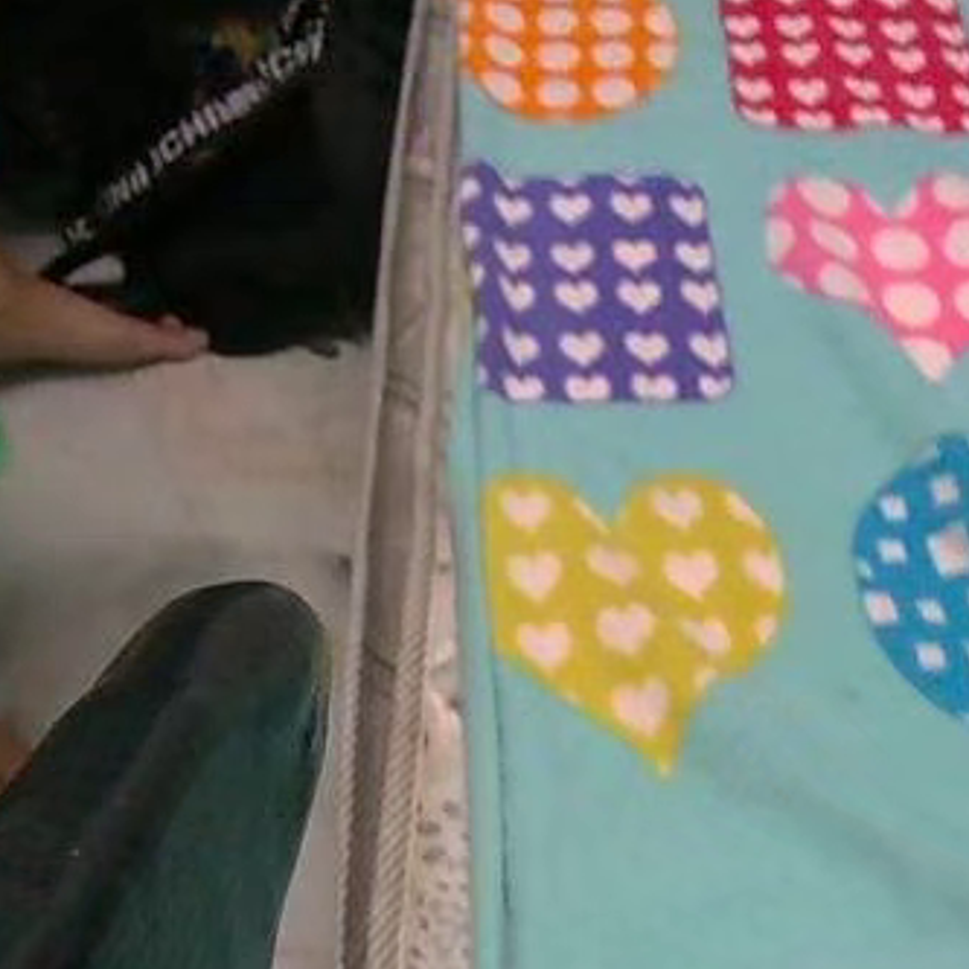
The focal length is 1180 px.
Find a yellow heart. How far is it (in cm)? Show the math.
Position in the image: (635, 612)
Edge pixels: (496, 481), (745, 667)
Size in the image = sqrt((745 - 496)^2 + (667 - 481)^2) = 311 px
True size ≈ 12.5 cm
Distance from the camera = focal length * true size / size in the image = 1180 * 12.5 / 311 = 47.4 cm
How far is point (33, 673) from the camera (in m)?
0.885
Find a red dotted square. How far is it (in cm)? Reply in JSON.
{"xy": [836, 53], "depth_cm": 63.9}
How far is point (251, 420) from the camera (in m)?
1.024
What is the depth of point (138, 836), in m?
0.065
